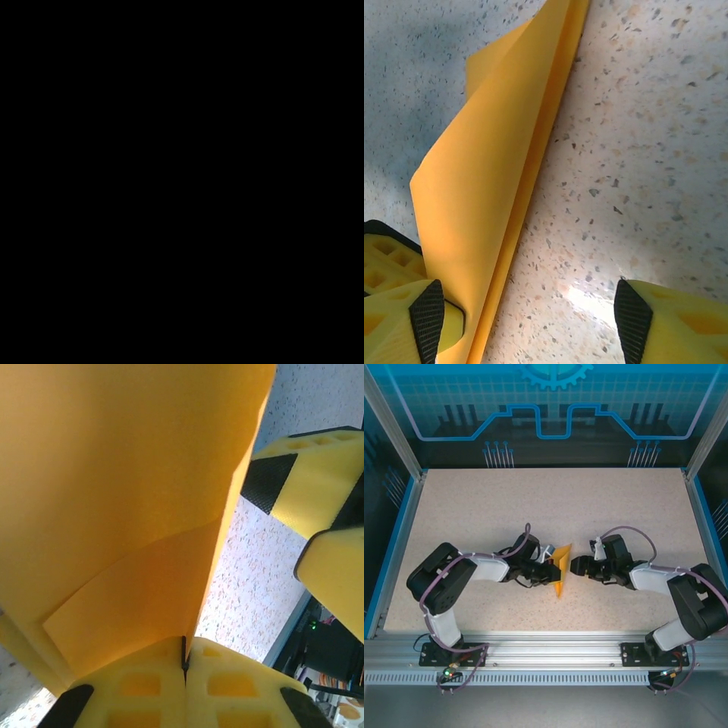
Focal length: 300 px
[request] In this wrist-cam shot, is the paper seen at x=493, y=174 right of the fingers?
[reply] no
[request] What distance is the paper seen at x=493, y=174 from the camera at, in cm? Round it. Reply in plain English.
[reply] Its depth is about 11 centimetres.
